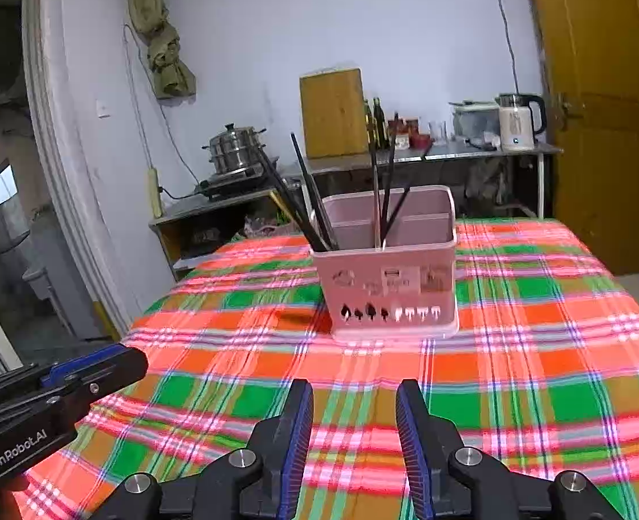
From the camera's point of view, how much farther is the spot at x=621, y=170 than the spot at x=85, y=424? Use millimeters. I'd say 888 mm.
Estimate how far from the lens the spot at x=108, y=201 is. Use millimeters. 1297 mm.
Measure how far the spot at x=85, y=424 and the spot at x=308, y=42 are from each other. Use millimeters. Straight line: 1841 mm.
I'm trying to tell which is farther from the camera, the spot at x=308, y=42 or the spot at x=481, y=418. It's the spot at x=308, y=42.
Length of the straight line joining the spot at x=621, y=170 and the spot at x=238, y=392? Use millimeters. 1895 mm
